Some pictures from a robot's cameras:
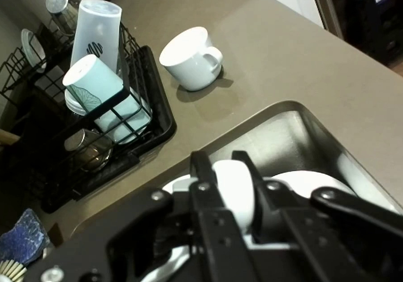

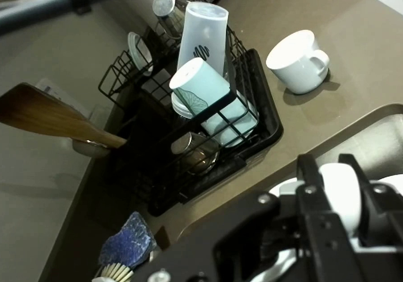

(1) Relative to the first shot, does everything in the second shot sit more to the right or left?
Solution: right
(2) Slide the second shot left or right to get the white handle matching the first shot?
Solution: left
